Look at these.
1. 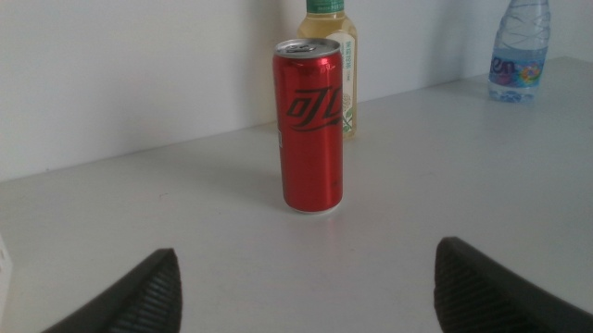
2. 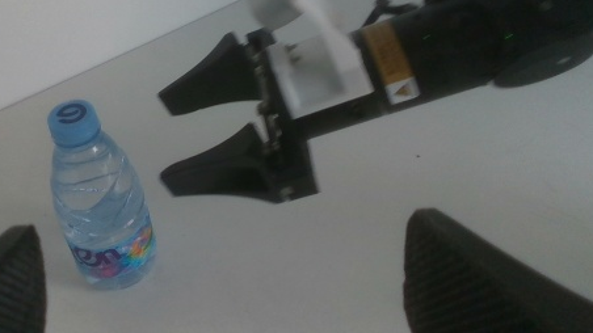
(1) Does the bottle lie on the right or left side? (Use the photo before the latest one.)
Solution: right
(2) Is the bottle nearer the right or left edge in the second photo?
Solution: left
